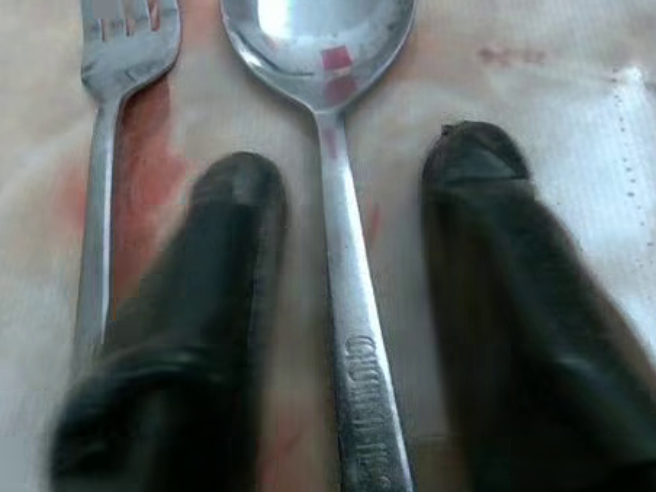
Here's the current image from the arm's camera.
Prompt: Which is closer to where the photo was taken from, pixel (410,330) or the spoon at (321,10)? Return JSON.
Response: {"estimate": "pixel (410,330)"}

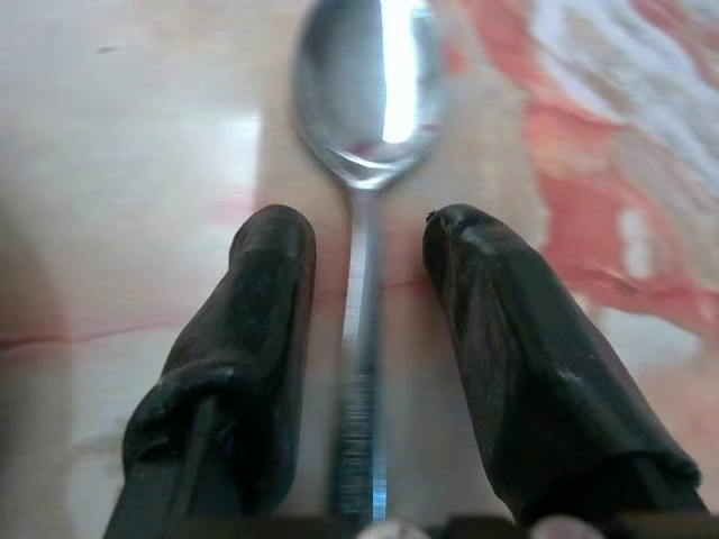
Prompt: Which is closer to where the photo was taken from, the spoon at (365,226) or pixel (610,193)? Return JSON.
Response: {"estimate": "spoon at (365,226)"}

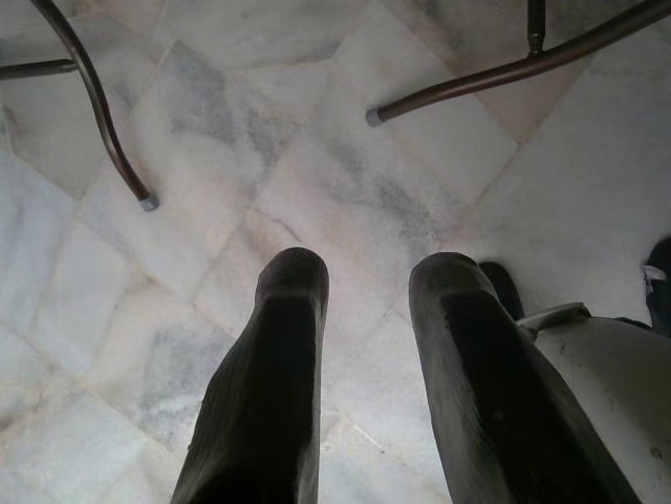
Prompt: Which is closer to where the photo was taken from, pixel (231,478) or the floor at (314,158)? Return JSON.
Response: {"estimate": "pixel (231,478)"}

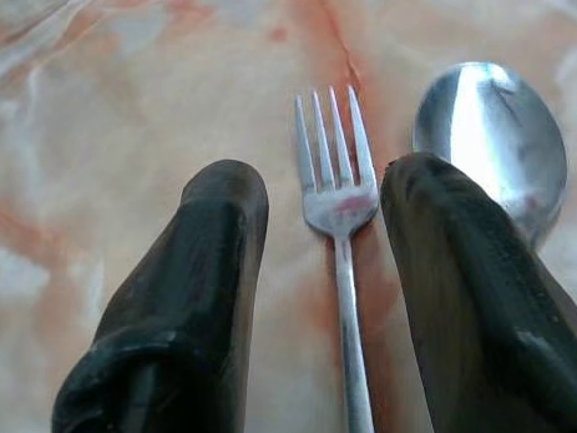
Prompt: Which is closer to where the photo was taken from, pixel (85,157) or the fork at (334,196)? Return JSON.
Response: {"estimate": "fork at (334,196)"}

